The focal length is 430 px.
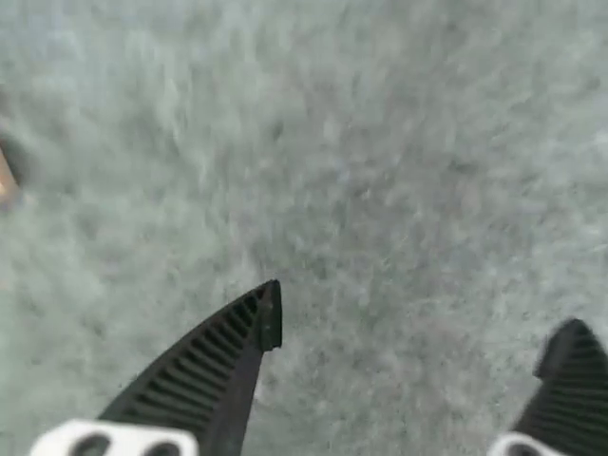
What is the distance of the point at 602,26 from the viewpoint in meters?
0.156

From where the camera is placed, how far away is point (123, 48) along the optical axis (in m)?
0.146

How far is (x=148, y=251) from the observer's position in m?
0.150

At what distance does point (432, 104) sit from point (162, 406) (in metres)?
0.127

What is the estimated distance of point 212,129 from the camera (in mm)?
149

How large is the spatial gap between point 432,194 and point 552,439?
0.308ft

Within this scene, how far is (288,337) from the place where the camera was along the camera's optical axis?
0.502 ft

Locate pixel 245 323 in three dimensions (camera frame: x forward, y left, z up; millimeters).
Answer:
(112, 14, -26)

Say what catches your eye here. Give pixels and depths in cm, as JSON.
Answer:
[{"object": "grey desk", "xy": [380, 142], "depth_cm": 15.3}]

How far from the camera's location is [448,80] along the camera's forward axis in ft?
0.503

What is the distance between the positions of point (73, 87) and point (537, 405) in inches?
6.26

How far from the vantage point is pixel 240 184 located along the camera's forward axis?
15.0 centimetres

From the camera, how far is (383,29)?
5.94 inches

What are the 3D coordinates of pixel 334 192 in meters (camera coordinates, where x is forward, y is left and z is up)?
(0.153, -0.012, 0.011)

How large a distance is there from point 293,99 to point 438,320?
95mm
